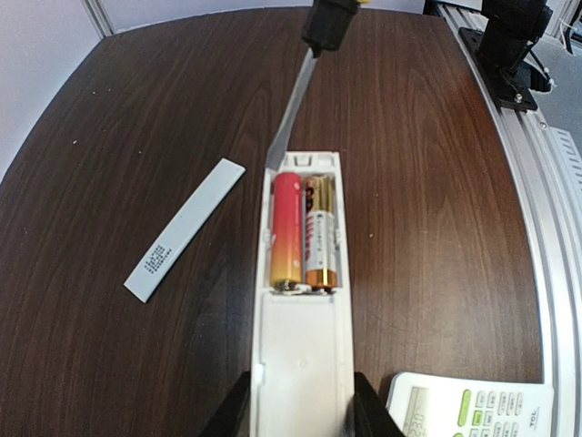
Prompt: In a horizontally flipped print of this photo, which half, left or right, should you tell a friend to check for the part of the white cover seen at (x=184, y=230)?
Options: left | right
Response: right

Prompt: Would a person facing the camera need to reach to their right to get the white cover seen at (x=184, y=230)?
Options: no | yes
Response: yes

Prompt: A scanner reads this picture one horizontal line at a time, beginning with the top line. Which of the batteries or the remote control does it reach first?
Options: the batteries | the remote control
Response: the batteries

